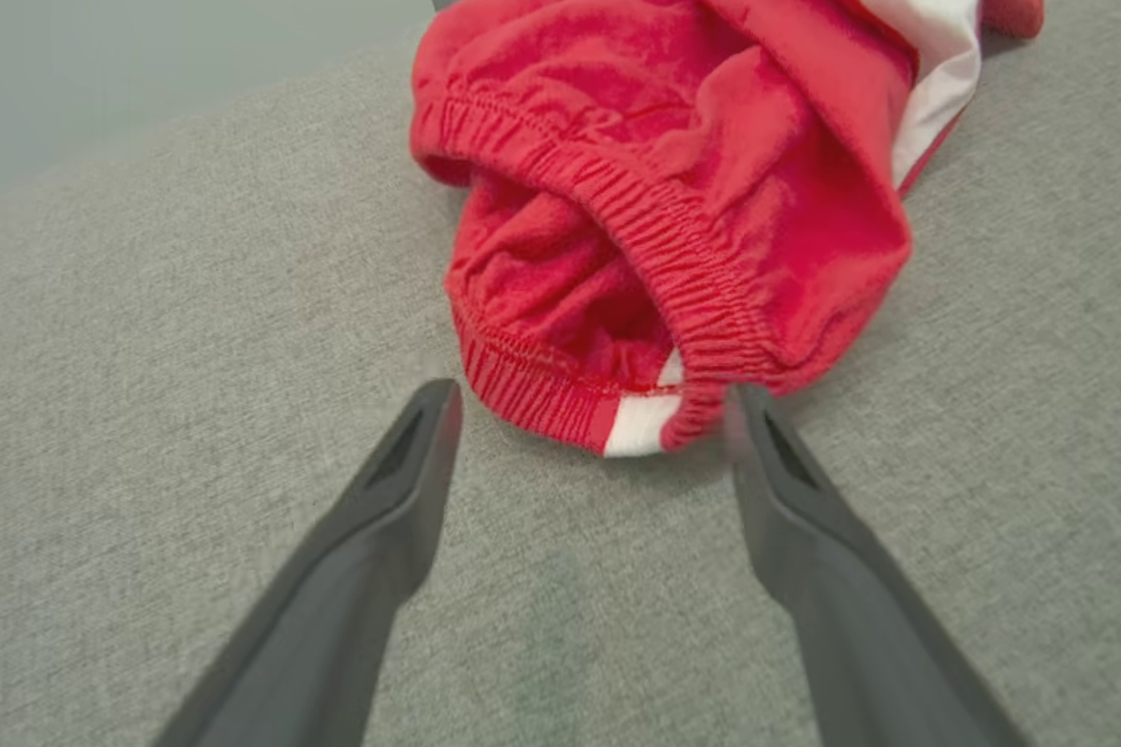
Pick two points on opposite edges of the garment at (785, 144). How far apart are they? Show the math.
Physical size ~ 14.0 cm
Opposite edges: (459, 224), (967, 101)
Size in the image = sqrt((967 - 459)**2 + (224 - 101)**2) = 523 px
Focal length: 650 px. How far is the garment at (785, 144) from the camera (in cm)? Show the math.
Depth = focal length * physical size / size in the image = 650 * 14.0 / 523 = 17.4 cm
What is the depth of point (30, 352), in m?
0.211
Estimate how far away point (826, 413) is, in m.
0.148
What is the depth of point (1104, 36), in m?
0.219
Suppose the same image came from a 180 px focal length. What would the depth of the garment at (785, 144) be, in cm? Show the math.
Depth = focal length * physical size / size in the image = 180 * 14.0 / 523 = 4.8 cm
